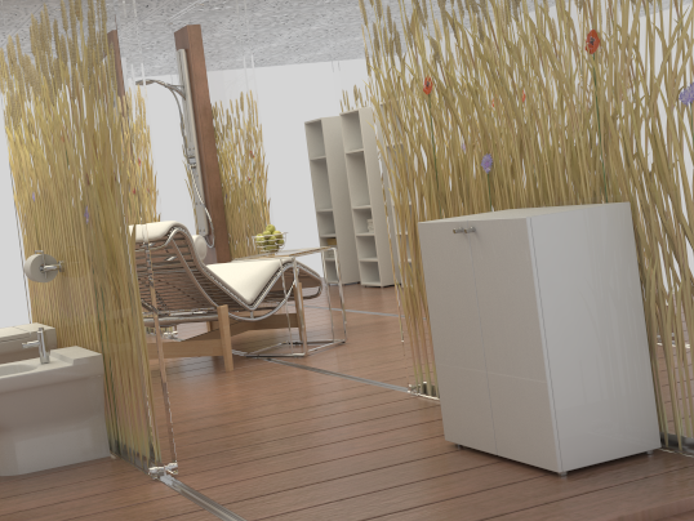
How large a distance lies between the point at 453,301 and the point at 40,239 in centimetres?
205

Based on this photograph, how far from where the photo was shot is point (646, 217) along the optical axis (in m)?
3.34

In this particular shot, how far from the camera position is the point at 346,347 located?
627 cm

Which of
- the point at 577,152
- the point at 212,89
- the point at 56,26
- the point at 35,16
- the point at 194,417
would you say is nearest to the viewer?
the point at 577,152

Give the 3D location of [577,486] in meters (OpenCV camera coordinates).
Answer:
(0.61, 0.60, 3.18)

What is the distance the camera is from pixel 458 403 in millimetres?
3684

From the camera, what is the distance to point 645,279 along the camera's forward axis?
3383 millimetres

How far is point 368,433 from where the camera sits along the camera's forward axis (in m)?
4.09

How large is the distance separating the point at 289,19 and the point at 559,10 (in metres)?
9.57

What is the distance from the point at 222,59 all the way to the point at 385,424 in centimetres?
575

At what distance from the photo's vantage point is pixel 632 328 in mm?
3379

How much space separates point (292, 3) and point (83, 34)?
8112 millimetres

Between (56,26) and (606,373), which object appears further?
(56,26)

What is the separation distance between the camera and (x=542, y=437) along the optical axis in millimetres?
3311

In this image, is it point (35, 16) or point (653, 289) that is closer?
point (653, 289)

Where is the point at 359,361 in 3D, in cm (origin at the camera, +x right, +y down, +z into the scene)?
(6, 50, 573)

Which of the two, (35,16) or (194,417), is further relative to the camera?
(194,417)

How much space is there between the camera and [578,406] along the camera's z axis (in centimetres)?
330

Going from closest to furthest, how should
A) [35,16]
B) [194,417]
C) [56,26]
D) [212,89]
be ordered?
[56,26] < [35,16] < [194,417] < [212,89]

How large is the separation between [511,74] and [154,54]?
10.9 metres

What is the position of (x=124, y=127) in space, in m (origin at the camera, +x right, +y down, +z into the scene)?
(-0.74, -0.44, 3.72)

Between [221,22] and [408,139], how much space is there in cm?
522

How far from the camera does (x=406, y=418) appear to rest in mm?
4276
